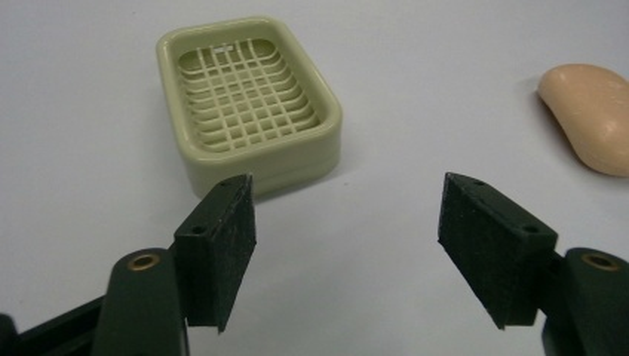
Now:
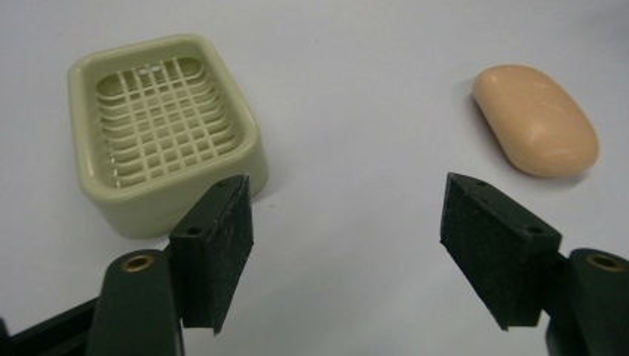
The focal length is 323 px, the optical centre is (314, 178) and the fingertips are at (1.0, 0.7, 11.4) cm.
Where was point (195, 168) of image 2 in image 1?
[275, 142]
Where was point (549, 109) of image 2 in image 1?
[625, 108]
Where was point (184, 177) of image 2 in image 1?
[266, 149]
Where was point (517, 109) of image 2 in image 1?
[590, 106]
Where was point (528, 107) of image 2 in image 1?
[603, 105]
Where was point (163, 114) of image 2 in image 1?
[241, 91]
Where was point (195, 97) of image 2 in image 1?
[269, 76]
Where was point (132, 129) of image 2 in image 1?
[213, 102]
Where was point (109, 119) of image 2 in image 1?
[191, 91]
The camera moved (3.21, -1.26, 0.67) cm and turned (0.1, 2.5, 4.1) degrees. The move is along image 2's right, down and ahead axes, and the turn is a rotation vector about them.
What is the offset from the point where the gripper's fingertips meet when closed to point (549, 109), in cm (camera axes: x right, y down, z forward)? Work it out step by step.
In image 1: (625, 108)
Lens distortion: small
With the camera's turn undone = (625, 108) rotated by (-0.1, -2.5, -4.1) degrees = (593, 91)
Disparity in x = 593 − 549 = 44 px
Pixels from centre = 593 − 314 = 279 px
Depth = (focal length × move right − pixels from centre × move ahead) ÷ disparity = (323 × 3.21 − 279 × 0.67) ÷ 44 = (1036.83 − 186.93) ÷ 44 = 849.9 ÷ 44 = 19.3 cm
Right of the camera ≈ 14.2 cm
Down from the camera ≈ -4.2 cm
From the fingertips = (right, down, depth) − fingertips = (14.2, -4.2, 19.3) − (1.0, 0.7, 11.4) = (13.2, -4.9, 7.9) cm
Between the fingers? no
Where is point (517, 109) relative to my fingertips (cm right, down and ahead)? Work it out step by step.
In image 1: (590, 106)
Lens distortion: small
With the camera's turn undone = (590, 106) rotated by (-0.1, -2.5, -4.1) degrees = (561, 91)
Disparity in x = 561 − 517 = 44 px
Pixels from centre = 561 − 314 = 247 px
Depth = (focal length × move right − pixels from centre × move ahead) ÷ disparity = (323 × 3.21 − 247 × 0.67) ÷ 44 = (1036.83 − 165.49) ÷ 44 = 871.34 ÷ 44 = 19.8 cm
Right of the camera = (x − centre x) × depth ÷ focal length = (517 − 314) × 19.8 ÷ 323 = 12.4 cm
Down from the camera = (y − centre y) × depth ÷ focal length = (109 − 178) × 19.8 ÷ 323 = -4.2 cm
From the fingertips = (right, down, depth) − fingertips = (12.4, -4.2, 19.8) − (1.0, 0.7, 11.4) = (11.4, -4.9, 8.4) cm
Between the fingers? no
